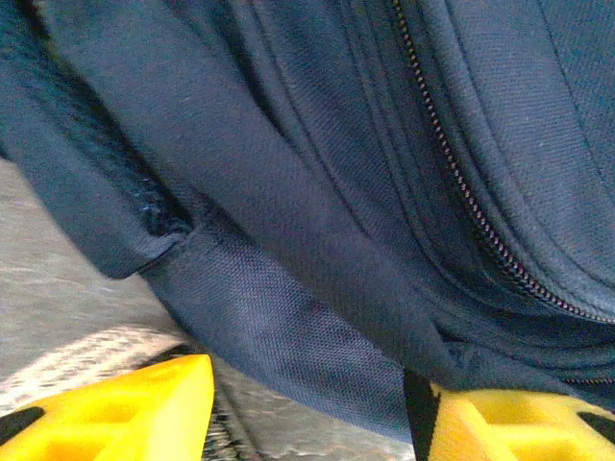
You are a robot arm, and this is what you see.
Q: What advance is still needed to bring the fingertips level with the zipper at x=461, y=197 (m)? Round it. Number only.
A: 0.01
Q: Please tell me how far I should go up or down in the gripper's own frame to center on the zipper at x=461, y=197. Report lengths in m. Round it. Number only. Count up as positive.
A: 0.04
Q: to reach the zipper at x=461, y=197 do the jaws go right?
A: yep
